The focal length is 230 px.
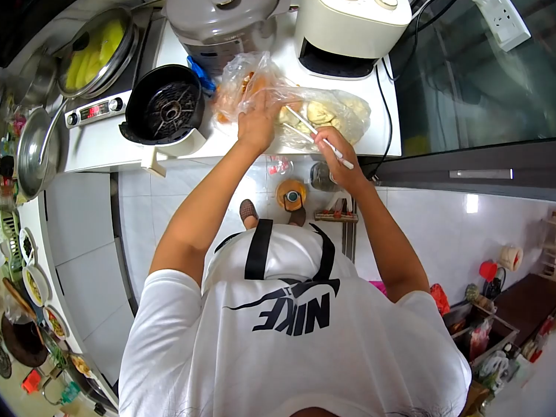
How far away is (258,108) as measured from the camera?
1.485ft

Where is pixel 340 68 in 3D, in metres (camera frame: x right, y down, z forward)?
(0.176, -0.394, 0.536)

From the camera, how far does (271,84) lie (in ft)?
1.63

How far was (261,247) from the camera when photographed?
0.39 metres

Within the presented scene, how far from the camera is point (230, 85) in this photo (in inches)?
18.40

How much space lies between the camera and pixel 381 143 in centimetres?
59.8

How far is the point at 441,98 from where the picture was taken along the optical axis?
0.57 metres

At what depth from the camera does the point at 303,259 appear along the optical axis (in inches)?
14.35

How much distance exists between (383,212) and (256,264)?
0.826 ft

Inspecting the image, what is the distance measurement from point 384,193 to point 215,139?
1243mm

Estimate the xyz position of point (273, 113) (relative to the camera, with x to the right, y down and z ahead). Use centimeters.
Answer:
(-1.1, -20.3, 45.9)

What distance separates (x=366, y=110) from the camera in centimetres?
51.3

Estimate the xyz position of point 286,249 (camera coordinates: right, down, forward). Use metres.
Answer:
(0.015, 0.069, 0.380)

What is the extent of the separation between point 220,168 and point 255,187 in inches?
38.99

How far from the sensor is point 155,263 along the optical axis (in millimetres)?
292

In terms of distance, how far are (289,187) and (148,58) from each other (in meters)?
0.88

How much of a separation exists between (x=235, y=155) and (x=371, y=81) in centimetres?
49.3
